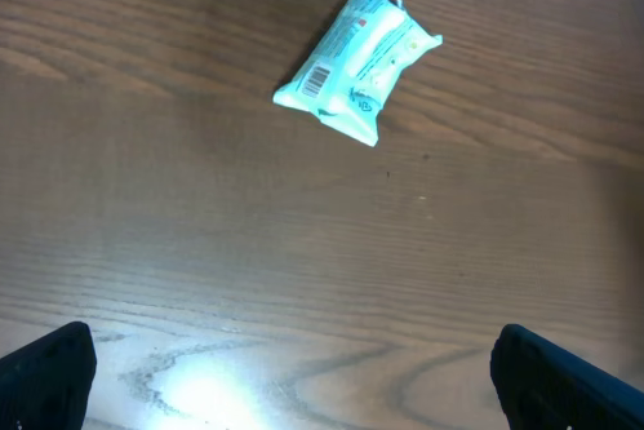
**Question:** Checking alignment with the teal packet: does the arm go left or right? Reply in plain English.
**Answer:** The teal packet? right.

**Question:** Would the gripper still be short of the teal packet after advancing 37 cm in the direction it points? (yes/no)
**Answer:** No

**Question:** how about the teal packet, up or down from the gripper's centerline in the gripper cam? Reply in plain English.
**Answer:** Up, in the camera frame.

